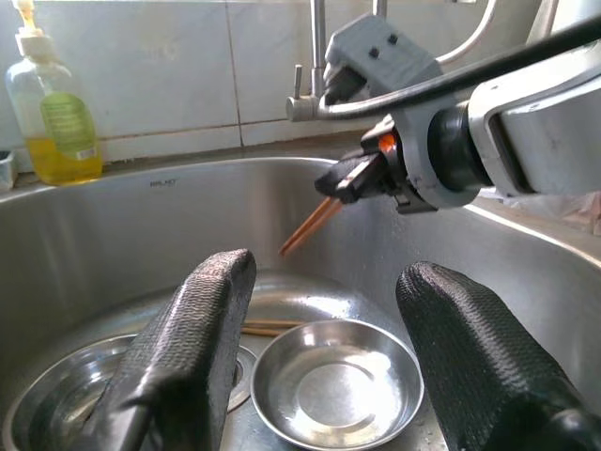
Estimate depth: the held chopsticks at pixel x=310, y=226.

11.7 inches

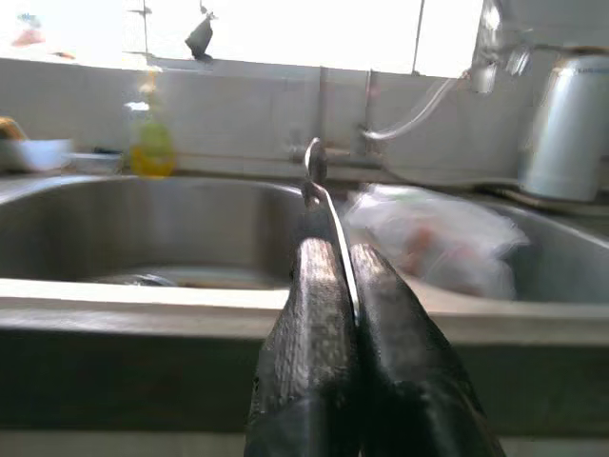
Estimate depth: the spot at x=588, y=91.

24.6 inches

